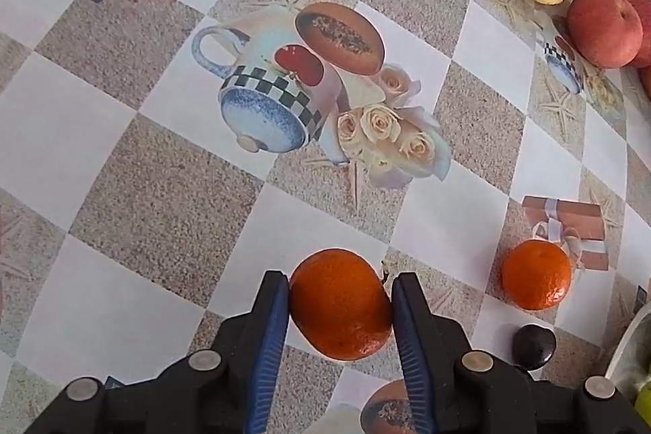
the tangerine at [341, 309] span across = 2.8 cm
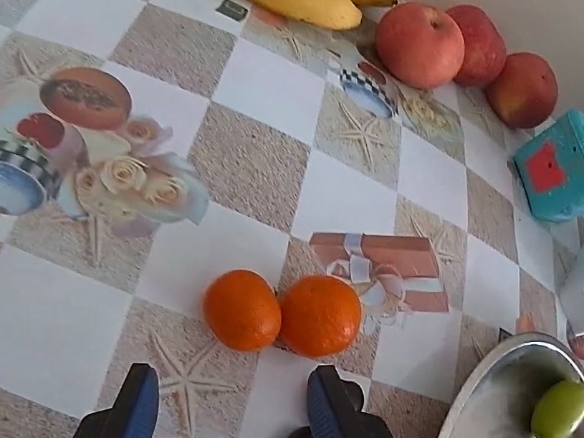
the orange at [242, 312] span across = 3.0 cm
